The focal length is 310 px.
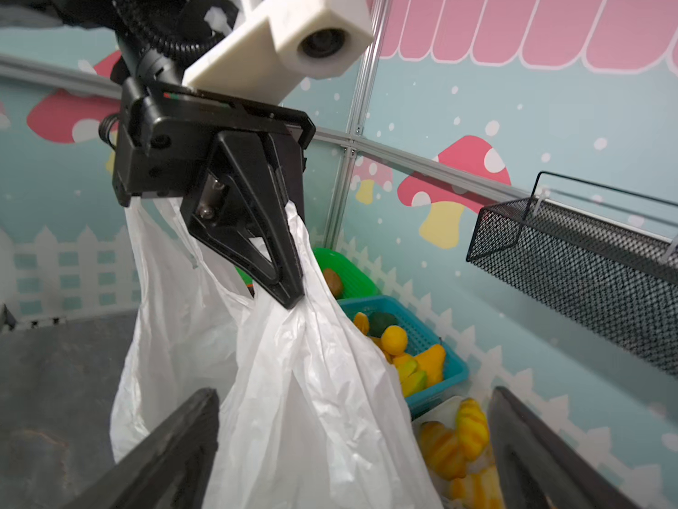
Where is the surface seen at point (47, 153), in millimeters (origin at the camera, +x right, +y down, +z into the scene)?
(-519, -170, 562)

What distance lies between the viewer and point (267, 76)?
14.9 cm

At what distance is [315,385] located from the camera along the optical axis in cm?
14.2

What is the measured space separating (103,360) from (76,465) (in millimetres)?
178

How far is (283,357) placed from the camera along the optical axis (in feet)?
0.487

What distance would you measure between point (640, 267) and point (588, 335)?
0.133 m

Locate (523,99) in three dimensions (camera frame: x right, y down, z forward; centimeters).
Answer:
(33.9, -26.5, 53.0)

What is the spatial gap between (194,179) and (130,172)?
28 mm

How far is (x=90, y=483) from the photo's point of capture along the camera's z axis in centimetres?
41.5

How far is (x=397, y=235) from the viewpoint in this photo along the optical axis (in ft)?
2.599

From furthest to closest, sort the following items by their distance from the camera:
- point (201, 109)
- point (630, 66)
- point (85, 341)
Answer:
point (85, 341) > point (630, 66) > point (201, 109)

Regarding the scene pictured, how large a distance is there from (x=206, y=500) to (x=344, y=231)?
854 millimetres

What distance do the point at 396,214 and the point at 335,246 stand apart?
277 mm

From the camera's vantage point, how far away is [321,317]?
0.144m

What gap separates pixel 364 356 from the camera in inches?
5.61

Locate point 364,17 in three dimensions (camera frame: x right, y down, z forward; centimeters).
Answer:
(1.0, -9.0, 11.8)

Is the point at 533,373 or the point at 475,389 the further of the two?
the point at 475,389

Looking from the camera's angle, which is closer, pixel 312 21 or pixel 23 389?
pixel 312 21

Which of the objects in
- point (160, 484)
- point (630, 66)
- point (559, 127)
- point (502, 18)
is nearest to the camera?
point (160, 484)

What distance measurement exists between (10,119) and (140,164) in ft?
1.990

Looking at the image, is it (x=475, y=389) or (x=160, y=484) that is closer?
(x=160, y=484)

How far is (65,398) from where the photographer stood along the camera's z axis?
499 millimetres

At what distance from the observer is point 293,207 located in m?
0.154
